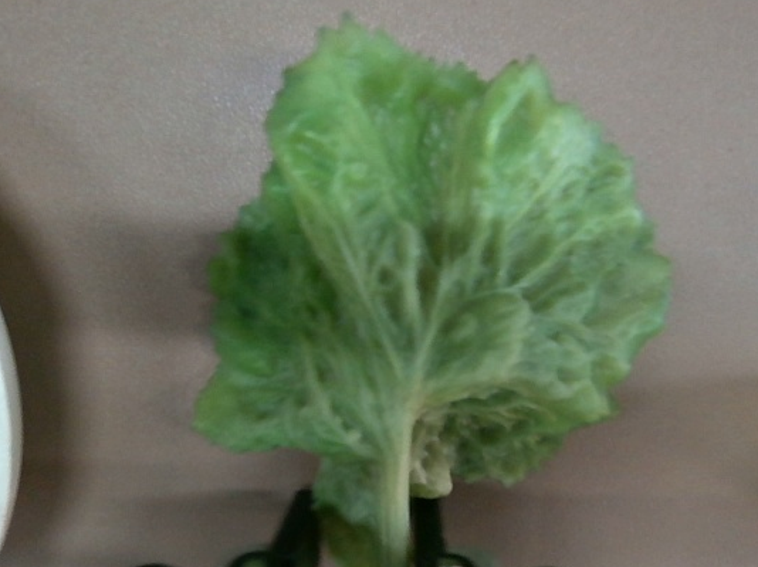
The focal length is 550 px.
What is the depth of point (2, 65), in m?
0.130
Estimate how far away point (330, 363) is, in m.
0.118
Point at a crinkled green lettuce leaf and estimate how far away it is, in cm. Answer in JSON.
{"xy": [432, 340], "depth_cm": 11.8}
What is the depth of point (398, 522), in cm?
11.9
